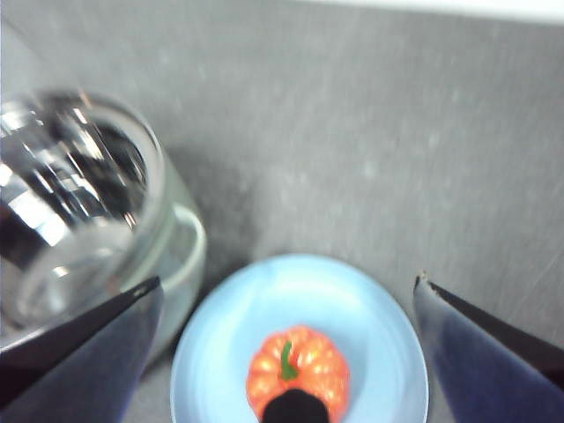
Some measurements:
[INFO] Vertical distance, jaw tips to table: 23.0 cm
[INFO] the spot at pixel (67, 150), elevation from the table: 10.3 cm
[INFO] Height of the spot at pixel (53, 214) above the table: 4.5 cm
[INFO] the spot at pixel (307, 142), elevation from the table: 0.0 cm
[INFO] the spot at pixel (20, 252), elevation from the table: 3.7 cm
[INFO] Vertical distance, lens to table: 35.4 cm
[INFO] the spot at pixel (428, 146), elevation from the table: 0.0 cm
